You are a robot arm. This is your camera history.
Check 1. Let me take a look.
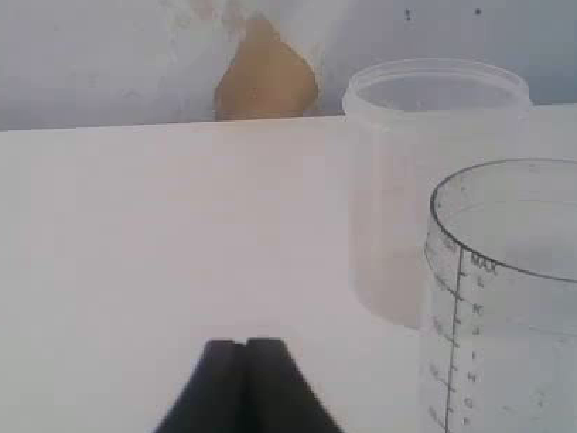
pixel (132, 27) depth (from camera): 0.629 meters
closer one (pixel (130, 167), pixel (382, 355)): Pixel (382, 355)
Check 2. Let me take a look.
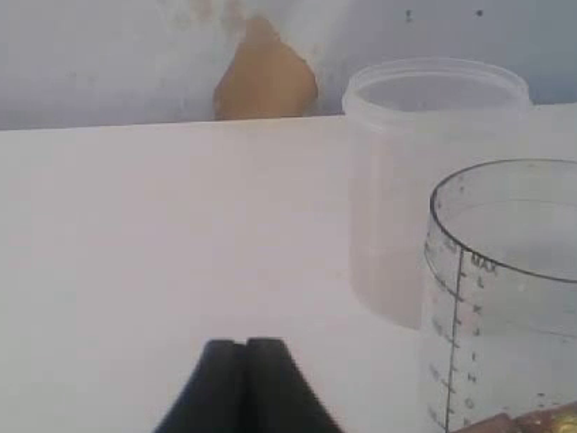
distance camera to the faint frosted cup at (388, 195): 0.357 meters
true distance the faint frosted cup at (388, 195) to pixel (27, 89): 0.430 meters
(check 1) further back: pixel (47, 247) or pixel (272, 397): Pixel (47, 247)
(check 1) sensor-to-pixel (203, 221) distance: 0.484 meters
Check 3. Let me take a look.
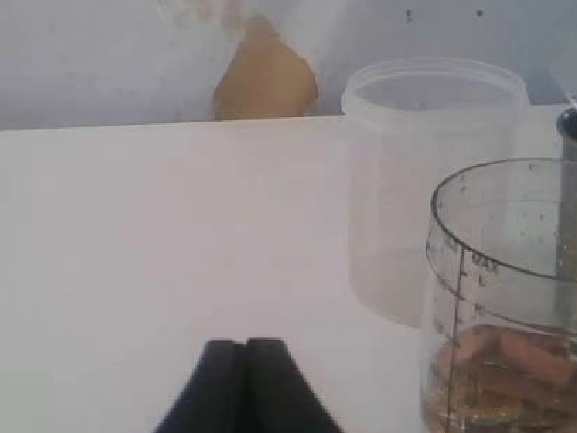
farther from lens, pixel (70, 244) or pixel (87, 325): Pixel (70, 244)
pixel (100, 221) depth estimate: 0.537 meters
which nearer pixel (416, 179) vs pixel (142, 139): Pixel (416, 179)
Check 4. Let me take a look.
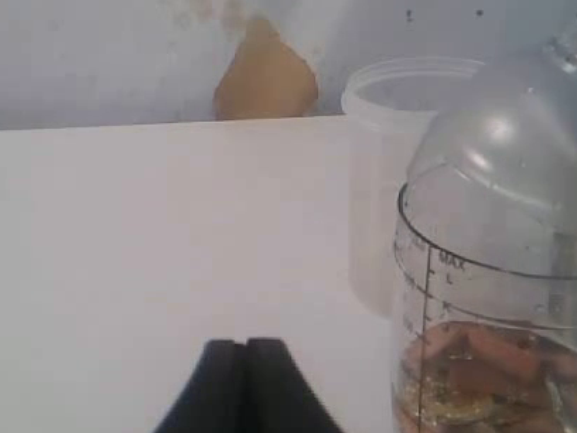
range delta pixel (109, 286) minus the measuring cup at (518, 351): 0.215 meters
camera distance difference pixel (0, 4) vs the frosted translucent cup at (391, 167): 0.270 meters
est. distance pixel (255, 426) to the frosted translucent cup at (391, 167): 0.300 meters
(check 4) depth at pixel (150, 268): 0.482 meters
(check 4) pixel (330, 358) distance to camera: 0.404 meters
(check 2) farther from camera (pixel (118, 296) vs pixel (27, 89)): Pixel (27, 89)
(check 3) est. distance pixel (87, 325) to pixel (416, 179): 0.218 meters
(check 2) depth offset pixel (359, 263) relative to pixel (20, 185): -0.127 meters
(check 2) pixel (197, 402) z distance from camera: 0.092 meters
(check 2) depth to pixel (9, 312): 0.393 meters
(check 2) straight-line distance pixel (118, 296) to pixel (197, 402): 0.329 meters
